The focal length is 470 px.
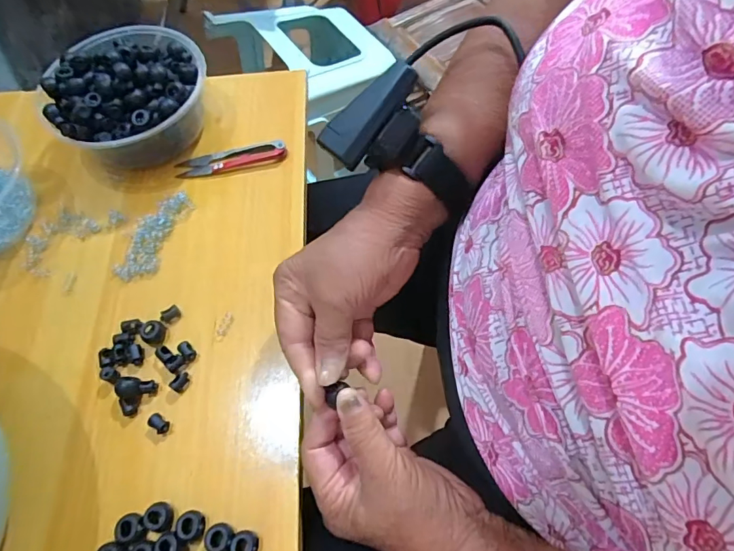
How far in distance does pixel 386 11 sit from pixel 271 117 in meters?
0.77

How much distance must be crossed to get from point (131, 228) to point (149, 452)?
0.612 feet

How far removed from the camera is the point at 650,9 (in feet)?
0.54

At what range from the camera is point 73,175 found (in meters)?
0.43

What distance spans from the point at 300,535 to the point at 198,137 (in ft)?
1.16

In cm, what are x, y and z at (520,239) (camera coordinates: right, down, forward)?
(7.6, -1.8, 23.1)

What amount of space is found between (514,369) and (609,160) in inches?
4.45

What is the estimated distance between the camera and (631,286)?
0.554 feet

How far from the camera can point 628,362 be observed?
162mm

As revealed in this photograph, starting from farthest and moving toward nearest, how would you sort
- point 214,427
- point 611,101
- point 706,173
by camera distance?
point 214,427 → point 611,101 → point 706,173

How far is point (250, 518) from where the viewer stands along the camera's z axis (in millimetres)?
297

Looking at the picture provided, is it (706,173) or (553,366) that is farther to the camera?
(553,366)

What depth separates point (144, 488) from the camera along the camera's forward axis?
310 mm

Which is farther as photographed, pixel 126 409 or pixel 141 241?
pixel 141 241

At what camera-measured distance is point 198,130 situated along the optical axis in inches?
17.74

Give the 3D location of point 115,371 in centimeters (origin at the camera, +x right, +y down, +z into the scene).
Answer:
(-18.4, 7.0, 34.2)

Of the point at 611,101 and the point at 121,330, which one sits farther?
the point at 121,330

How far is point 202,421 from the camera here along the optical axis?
331 millimetres

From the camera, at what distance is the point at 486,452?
276 millimetres

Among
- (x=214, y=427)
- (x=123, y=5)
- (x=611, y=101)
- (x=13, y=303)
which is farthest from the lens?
(x=123, y=5)

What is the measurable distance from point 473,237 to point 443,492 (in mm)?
149

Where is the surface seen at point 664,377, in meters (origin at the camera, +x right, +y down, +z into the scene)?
(0.100, 0.034, 0.157)

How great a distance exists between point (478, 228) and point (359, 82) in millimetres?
629
